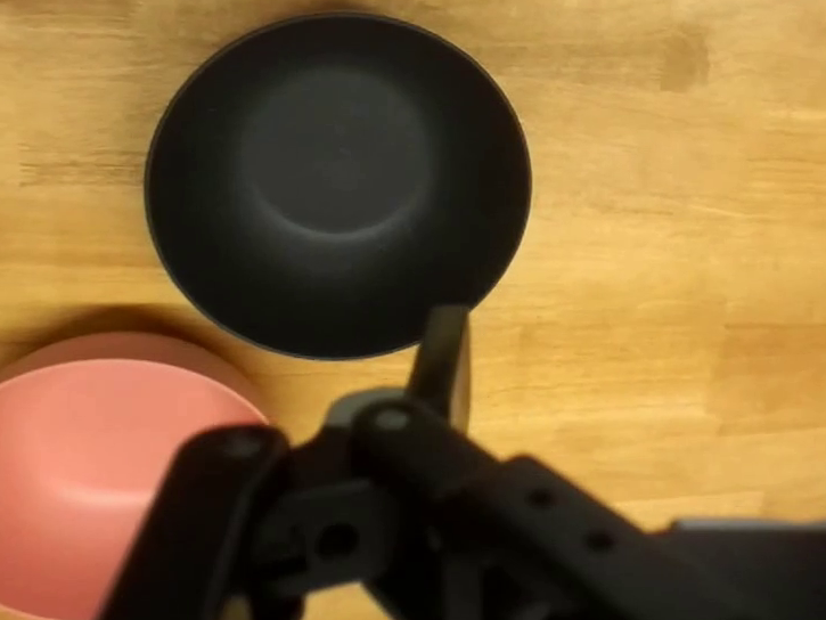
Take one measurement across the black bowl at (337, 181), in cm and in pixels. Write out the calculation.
Actual size ≈ 17.0 cm
Edges: (146, 186), (530, 186)
Size in the image = 530 − 146 = 384 px
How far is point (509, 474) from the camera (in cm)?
9.5
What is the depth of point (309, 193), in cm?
43.4
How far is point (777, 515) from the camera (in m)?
0.67
